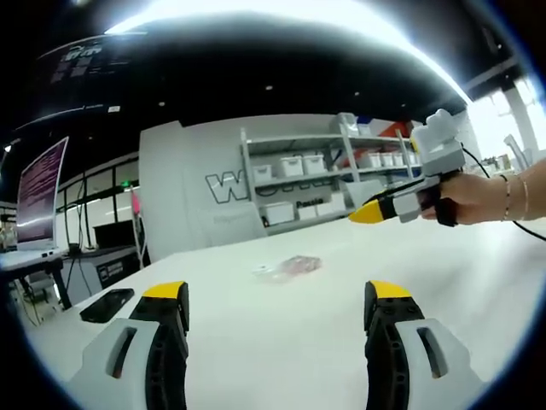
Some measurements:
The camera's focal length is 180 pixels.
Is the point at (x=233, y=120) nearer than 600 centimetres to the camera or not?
Yes
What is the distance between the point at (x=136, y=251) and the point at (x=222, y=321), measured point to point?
267 centimetres
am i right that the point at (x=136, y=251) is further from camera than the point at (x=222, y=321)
Yes
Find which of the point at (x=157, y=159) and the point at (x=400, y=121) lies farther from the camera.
The point at (x=400, y=121)
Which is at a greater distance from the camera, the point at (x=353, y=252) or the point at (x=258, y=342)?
The point at (x=353, y=252)
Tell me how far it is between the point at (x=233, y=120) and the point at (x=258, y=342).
318 centimetres
